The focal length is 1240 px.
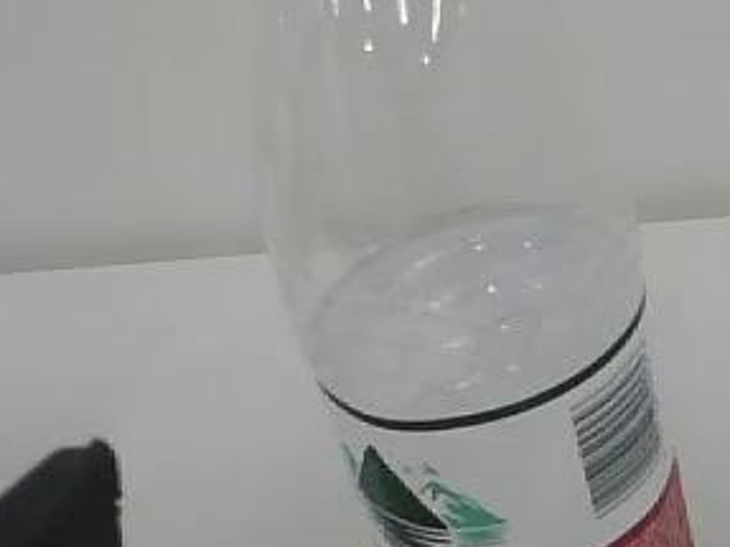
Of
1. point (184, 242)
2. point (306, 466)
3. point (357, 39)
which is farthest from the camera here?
point (184, 242)

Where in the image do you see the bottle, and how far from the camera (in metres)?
(479, 431), 0.201 metres

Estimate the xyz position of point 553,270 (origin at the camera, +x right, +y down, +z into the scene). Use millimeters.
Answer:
(30, 0, 199)

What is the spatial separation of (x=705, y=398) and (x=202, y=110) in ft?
0.793

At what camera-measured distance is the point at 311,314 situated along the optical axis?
0.683 ft

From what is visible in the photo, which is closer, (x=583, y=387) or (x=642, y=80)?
(x=583, y=387)

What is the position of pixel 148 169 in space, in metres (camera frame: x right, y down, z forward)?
(-0.092, -0.044, 0.536)

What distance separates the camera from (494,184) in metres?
0.194

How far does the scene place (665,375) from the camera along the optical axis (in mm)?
390

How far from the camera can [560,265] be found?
0.654ft

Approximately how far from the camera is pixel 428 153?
0.190 metres

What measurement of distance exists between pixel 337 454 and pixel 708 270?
145mm

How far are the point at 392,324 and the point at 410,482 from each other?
2.9 centimetres

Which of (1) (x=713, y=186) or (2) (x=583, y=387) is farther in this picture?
(1) (x=713, y=186)

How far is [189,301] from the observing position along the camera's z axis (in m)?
0.509

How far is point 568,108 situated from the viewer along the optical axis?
0.467 meters

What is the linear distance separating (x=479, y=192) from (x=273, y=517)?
21.3 cm

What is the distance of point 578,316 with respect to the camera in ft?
0.656
